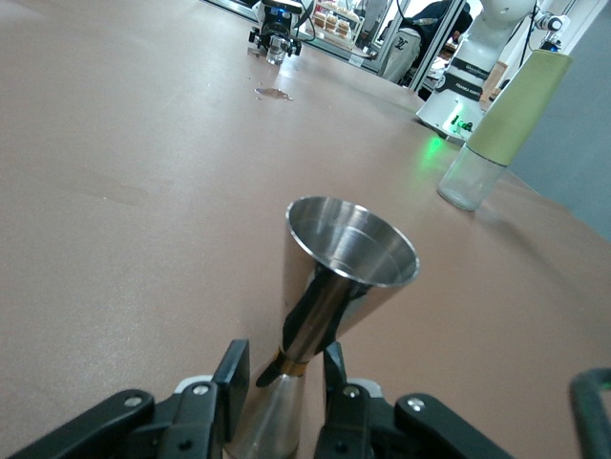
<question>Is the steel jigger at (329, 316) sitting left or right of the fingertips? Reply in plain English.</question>
<answer>For the steel jigger at (329, 316), it's right.</answer>
